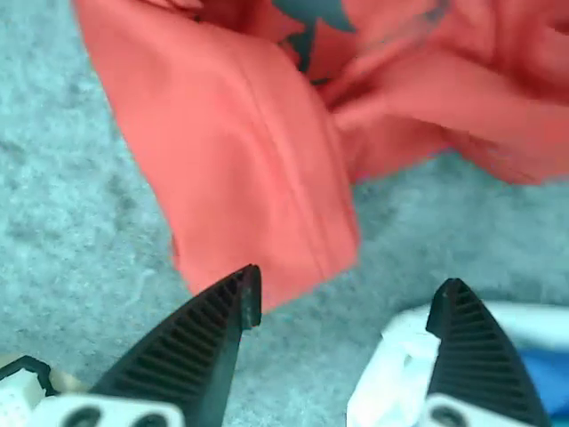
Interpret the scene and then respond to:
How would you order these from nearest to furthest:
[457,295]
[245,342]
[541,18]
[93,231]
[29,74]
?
[457,295] < [541,18] < [29,74] < [93,231] < [245,342]

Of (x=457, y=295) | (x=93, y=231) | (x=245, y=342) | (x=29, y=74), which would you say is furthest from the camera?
(x=245, y=342)

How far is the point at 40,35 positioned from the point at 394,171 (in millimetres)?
162

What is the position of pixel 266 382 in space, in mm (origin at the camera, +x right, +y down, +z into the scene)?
(-17, 105, 252)

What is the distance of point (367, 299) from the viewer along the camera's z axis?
0.726ft

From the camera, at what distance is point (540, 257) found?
20.7 cm

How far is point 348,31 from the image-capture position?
0.527 ft

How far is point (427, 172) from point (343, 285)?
0.07 meters

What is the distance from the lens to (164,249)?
0.21m

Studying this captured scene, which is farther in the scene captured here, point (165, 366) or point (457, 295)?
point (457, 295)

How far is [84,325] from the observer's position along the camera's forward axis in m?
0.23

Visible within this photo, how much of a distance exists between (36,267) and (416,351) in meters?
0.21

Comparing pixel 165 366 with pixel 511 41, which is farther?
pixel 511 41

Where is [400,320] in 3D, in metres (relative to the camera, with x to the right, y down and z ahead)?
(0.057, 0.056, 0.212)

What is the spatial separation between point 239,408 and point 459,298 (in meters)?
0.20

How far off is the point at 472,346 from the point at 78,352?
23.5 centimetres

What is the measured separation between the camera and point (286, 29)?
0.16 m

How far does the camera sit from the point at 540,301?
21.8cm

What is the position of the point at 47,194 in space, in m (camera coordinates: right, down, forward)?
(-0.121, -0.010, 0.198)

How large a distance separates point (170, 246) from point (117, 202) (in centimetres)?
3.4

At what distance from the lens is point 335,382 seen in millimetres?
251

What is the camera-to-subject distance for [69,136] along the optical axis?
18.4cm

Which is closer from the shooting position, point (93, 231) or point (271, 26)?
point (271, 26)
